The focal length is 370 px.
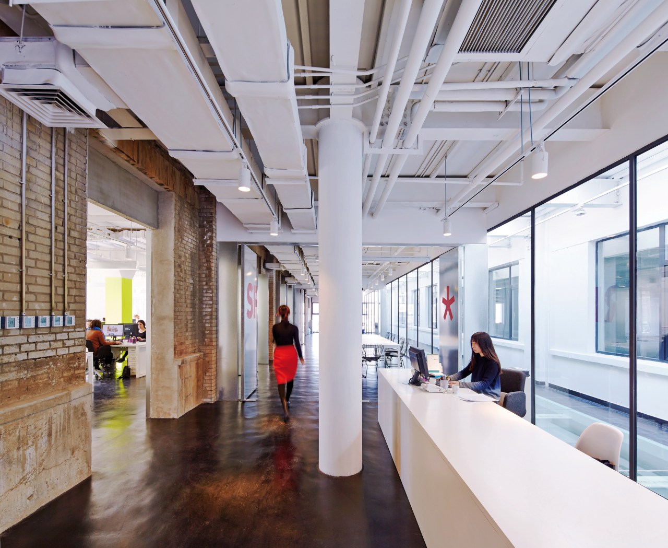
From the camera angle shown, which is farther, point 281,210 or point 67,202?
point 281,210

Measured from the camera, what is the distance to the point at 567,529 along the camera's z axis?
1499mm

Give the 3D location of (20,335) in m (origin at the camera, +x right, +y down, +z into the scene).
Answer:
(-2.62, 0.51, 3.12)

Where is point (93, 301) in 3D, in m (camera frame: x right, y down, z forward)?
(-8.93, 1.03, 13.87)

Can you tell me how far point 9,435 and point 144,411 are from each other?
354 centimetres

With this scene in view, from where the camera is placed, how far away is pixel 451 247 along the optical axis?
762cm

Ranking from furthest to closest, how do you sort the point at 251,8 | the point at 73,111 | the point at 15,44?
the point at 73,111, the point at 15,44, the point at 251,8

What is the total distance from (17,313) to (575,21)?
4663mm

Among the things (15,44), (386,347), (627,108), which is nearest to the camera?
(15,44)

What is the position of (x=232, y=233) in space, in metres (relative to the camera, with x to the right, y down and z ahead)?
(-1.90, -0.75, 7.02)

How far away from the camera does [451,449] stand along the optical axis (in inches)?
90.3

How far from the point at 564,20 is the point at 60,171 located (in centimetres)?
436

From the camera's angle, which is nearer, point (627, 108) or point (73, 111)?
point (73, 111)

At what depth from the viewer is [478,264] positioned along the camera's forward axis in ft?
23.5

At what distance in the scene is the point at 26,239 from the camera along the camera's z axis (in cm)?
324

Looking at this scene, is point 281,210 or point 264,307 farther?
point 264,307

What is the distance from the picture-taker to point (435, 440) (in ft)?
8.03

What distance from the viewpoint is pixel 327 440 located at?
151 inches

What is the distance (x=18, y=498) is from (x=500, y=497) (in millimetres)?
3617

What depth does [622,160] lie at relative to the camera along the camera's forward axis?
374 centimetres

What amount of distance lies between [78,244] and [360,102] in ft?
10.4

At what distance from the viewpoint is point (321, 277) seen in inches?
152

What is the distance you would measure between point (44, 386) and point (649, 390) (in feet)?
18.1
